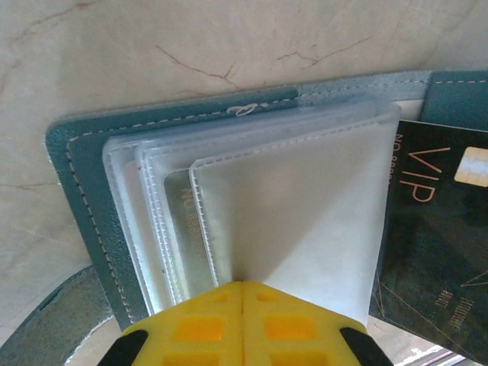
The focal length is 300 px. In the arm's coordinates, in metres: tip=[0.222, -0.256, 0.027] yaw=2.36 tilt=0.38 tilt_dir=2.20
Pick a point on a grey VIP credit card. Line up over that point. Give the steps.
Grey VIP credit card: pixel (180, 197)
Spot straight below the gripper: (228, 270)
Offset right in the picture: about -0.014 m
Offset up in the picture: about 0.037 m
Picture right, in the arm's axes = (cos(yaw), sin(yaw)) = (cos(2.36), sin(2.36)) = (-0.710, 0.704)
Picture up, in the arm's axes = (-sin(yaw), cos(yaw)) = (-0.704, -0.710)
Move = offset right * picture right + offset up * picture up = -0.014 * (-0.710, 0.704) + 0.037 * (-0.704, -0.710) = (-0.016, -0.036) m
New position = tip + move = (0.222, -0.256) + (-0.016, -0.036) = (0.206, -0.292) m
Distance to move = sqrt((-0.016)^2 + (-0.036)^2) = 0.039 m
Lined up already (within 0.02 m)? 0.039 >= 0.02, so no
